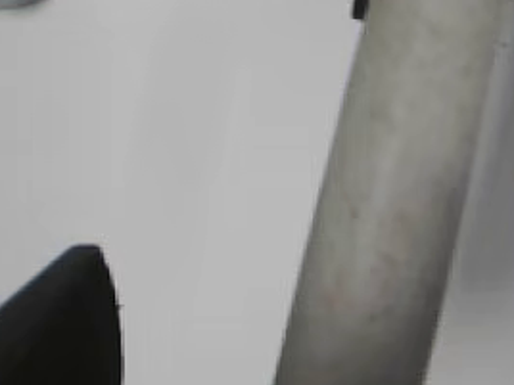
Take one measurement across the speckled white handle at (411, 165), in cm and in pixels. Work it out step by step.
Real size: about 1.7 cm
Edges: (331, 146), (469, 179)
Apparent size = sqrt((469 - 331)^2 + (179 - 146)^2) = 142 px
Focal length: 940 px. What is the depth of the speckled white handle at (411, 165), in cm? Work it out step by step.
Distance = focal length * real size / apparent size = 940 * 1.7 / 142 = 11.3 cm
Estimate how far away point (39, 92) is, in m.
0.261
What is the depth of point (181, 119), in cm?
26.1
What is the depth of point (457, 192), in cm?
11.3
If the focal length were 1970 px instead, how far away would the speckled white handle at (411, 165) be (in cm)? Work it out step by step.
Distance = focal length * real size / apparent size = 1970 * 1.7 / 142 = 23.6 cm
